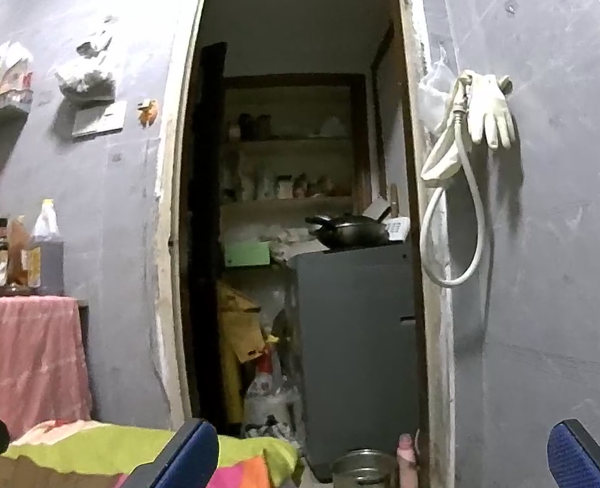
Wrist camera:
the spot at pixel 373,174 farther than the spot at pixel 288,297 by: 65.0 cm
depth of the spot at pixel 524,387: 72.6 cm
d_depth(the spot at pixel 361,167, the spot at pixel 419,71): 119.0 cm
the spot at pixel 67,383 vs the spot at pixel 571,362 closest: The spot at pixel 571,362
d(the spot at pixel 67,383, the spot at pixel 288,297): 94.9 cm
